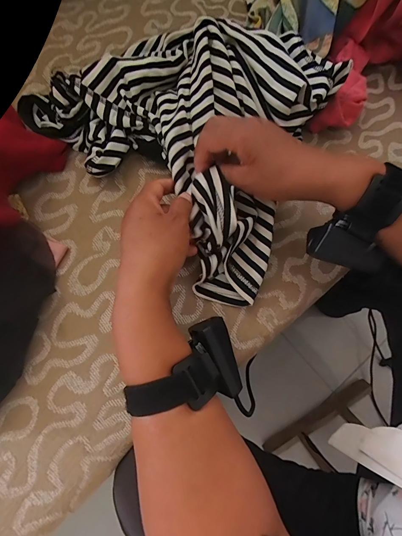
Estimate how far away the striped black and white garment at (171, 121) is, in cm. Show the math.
Edge pixels: (17, 101), (275, 209)
Actual span ≈ 33.8 cm
Span in pixels = √((275 - 17)² + (209 - 101)²) = 280 px
Focal length ≈ 290 px
Depth = focal length · actual span / span in pixels = 290 · 33.8 / 280 = 35.0 cm
